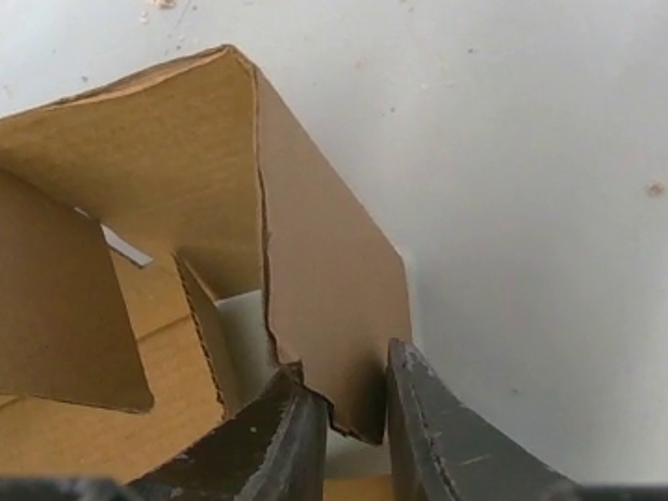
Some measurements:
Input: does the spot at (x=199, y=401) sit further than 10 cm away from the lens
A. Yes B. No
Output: A.
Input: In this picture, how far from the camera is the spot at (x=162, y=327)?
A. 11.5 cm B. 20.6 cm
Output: B.
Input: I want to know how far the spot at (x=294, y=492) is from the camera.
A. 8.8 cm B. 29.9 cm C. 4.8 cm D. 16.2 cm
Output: A.
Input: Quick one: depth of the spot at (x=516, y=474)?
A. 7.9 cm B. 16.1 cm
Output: A.
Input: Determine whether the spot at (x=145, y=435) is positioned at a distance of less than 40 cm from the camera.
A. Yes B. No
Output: A.
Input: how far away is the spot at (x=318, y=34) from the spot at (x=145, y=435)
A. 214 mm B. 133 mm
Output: B.
